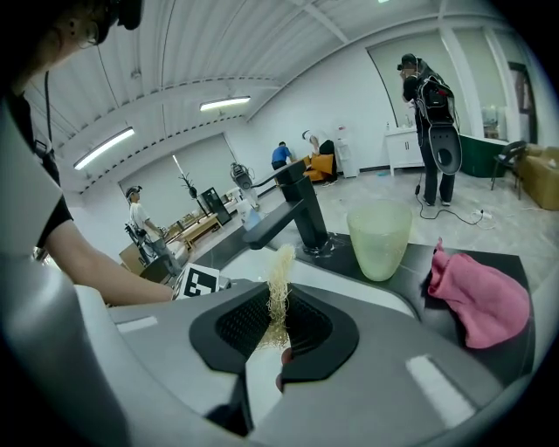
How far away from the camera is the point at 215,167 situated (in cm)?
371.7

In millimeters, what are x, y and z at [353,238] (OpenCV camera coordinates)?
(92, 26, 154)

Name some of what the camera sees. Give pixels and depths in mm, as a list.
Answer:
- scrubber [278,292]: 89 mm

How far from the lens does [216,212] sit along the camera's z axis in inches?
131.25

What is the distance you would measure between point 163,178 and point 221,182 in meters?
1.696

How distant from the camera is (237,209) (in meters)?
0.425

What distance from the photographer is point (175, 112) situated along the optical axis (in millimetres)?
1891

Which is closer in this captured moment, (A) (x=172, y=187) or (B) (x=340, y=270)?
(B) (x=340, y=270)

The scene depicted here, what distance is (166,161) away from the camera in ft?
9.332

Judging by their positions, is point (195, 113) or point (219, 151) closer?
point (195, 113)

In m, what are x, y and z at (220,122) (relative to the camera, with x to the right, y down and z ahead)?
(-1.912, -3.031, 3.455)

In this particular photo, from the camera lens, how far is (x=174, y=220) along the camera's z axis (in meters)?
3.123

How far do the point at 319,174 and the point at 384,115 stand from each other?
1.854 metres

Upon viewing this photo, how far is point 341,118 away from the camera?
2.297 meters

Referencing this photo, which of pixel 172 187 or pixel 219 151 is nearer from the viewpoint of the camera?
pixel 172 187

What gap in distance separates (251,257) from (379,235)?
32.8cm

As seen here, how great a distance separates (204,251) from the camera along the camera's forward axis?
2.495 meters

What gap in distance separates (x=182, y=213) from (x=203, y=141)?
7.347ft
